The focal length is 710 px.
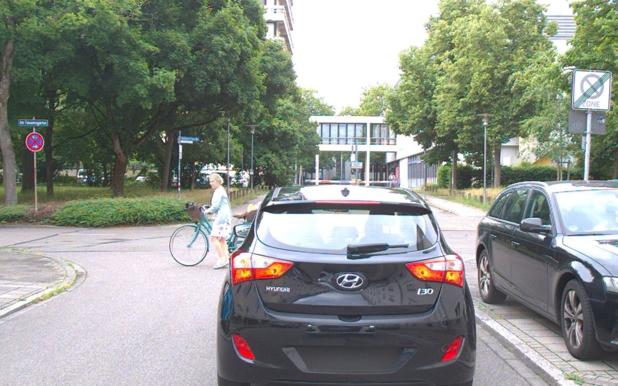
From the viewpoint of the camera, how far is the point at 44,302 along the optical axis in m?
9.52

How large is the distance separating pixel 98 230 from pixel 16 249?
6274 mm

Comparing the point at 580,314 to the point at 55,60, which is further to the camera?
the point at 55,60

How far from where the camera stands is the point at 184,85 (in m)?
28.9

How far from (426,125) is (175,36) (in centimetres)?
2408

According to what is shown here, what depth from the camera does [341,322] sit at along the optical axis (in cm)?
432

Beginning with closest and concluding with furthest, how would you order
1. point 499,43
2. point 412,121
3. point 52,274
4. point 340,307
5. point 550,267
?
point 340,307
point 550,267
point 52,274
point 499,43
point 412,121

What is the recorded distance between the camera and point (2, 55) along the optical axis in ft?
79.7

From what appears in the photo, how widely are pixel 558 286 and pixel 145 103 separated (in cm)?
2268

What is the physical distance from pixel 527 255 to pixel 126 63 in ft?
72.3

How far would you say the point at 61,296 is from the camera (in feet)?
32.8

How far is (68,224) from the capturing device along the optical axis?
927 inches

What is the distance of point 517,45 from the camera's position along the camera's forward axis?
139ft

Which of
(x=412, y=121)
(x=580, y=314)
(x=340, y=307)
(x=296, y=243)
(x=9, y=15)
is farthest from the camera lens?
(x=412, y=121)

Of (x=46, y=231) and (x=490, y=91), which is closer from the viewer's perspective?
(x=46, y=231)

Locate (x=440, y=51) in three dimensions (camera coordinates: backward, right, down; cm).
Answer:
(-4959, 930, -952)

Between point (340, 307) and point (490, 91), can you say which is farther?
point (490, 91)

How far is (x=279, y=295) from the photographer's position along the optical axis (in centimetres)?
435

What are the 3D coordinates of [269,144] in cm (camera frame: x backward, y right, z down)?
(-5696, -312, -367)

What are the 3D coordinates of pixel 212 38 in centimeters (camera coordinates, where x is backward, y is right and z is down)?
(-2848, -386, -592)

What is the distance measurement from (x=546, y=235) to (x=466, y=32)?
1499 inches

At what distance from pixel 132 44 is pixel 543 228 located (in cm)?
2264

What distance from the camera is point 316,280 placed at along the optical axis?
440 centimetres
